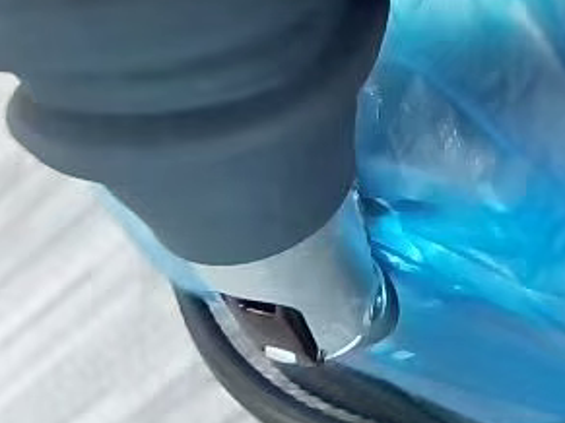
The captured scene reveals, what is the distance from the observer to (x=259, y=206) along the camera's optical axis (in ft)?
0.255

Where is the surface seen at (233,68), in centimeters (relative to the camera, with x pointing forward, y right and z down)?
(5.9, -0.5, -1.4)

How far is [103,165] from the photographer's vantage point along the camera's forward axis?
0.071 m

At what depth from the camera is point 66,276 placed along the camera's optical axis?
1059 millimetres

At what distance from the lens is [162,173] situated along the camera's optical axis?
7.1cm

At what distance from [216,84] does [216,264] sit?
3.4 centimetres

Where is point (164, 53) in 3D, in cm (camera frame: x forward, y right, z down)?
(5.7, -1.1, -1.5)

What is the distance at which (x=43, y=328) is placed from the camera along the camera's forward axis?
1.032m

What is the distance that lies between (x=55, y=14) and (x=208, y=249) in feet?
0.127

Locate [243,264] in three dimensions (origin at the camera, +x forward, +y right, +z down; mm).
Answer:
(89, -5, 8)

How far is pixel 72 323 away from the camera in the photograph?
3.204 ft

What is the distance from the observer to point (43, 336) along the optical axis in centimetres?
101.7

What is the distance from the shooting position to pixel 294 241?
0.285ft

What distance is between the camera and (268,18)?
0.055m
